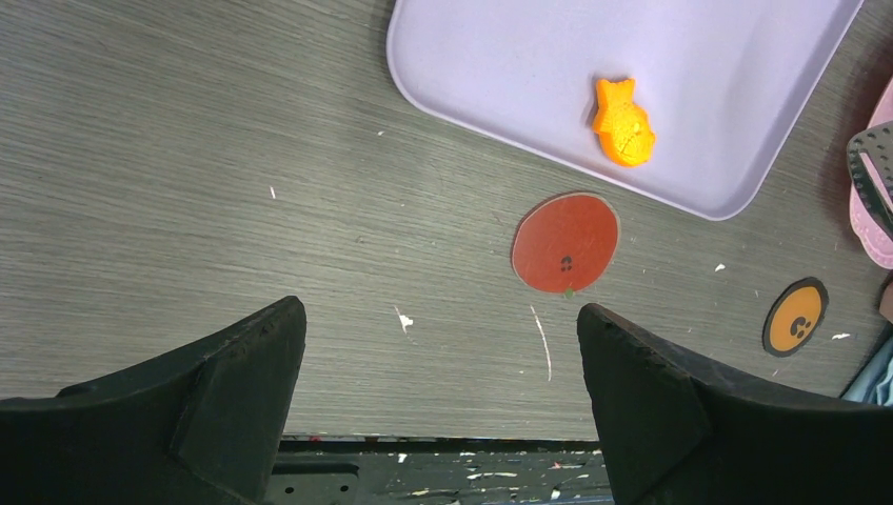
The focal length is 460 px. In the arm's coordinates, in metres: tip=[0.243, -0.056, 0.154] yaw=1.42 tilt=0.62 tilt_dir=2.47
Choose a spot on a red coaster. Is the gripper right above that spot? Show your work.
Red coaster: at (569, 230)
Spot straight below the gripper: (364, 209)
Gap right in the picture ≈ 0.146 m
Gap up in the picture ≈ -0.027 m
Picture right, in the arm's axes = (cos(yaw), sin(yaw)) = (cos(1.42), sin(1.42)) = (0.150, 0.989)
Picture up, in the arm's axes = (-sin(yaw), cos(yaw)) = (-0.989, 0.150)
Move = gap right * picture right + gap up * picture up = 0.146 * (0.150, 0.989) + (-0.027) * (-0.989, 0.150) = (0.049, 0.140) m
Target = tip + move = (0.243, -0.056) + (0.049, 0.140) = (0.292, 0.084) m
Length of the move = sqrt(0.049^2 + 0.140^2) = 0.148 m
Lined up (within 0.02 m)? 0.148 >= 0.02, so no
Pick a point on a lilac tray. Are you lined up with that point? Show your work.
Lilac tray: at (497, 62)
Spot straight below the gripper: (364, 209)
Gap right in the picture ≈ 0.082 m
Gap up in the picture ≈ 0.083 m
Picture right, in the arm's axes = (cos(yaw), sin(yaw)) = (cos(1.42), sin(1.42)) = (0.150, 0.989)
Picture up, in the arm's axes = (-sin(yaw), cos(yaw)) = (-0.989, 0.150)
Move = gap right * picture right + gap up * picture up = 0.082 * (0.150, 0.989) + 0.083 * (-0.989, 0.150) = (-0.070, 0.094) m
Target = tip + move = (0.243, -0.056) + (-0.070, 0.094) = (0.173, 0.038) m
Length of the move = sqrt((-0.070)^2 + 0.094^2) = 0.117 m
Lined up (within 0.02 m)? 0.117 >= 0.02, so no
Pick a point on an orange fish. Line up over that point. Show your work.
Orange fish: at (621, 126)
Spot straight below the gripper: (364, 209)
Gap right in the picture ≈ 0.163 m
Gap up in the picture ≈ 0.046 m
Picture right, in the arm's axes = (cos(yaw), sin(yaw)) = (cos(1.42), sin(1.42)) = (0.150, 0.989)
Picture up, in the arm's axes = (-sin(yaw), cos(yaw)) = (-0.989, 0.150)
Move = gap right * picture right + gap up * picture up = 0.163 * (0.150, 0.989) + 0.046 * (-0.989, 0.150) = (-0.021, 0.168) m
Target = tip + move = (0.243, -0.056) + (-0.021, 0.168) = (0.222, 0.112) m
Length of the move = sqrt((-0.021)^2 + 0.168^2) = 0.169 m
Already lined up (within 0.02 m)? 0.169 >= 0.02, so no
